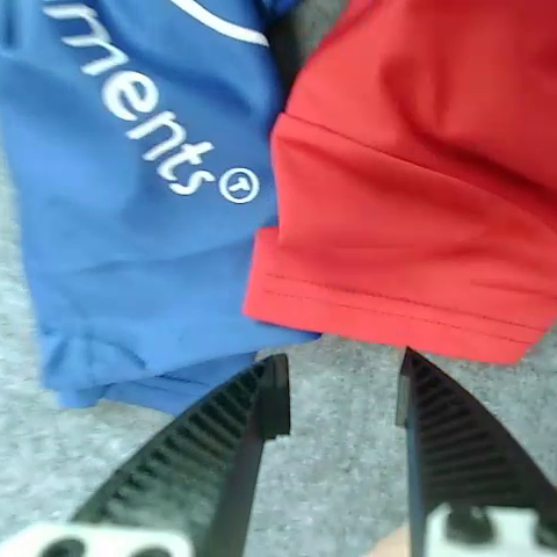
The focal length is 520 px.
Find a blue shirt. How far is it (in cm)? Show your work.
Position in the image: (125, 209)
Endpoints: (18, 210), (275, 196)
Size in the image = √((275 - 18)² + (210 - 196)²) = 257 px
Actual size ≈ 8.9 cm
Distance from the camera = focal length × actual size / size in the image = 520 × 8.9 / 257 = 18.0 cm
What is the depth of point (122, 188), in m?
0.171
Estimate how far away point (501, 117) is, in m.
0.159
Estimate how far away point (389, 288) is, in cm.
18.7
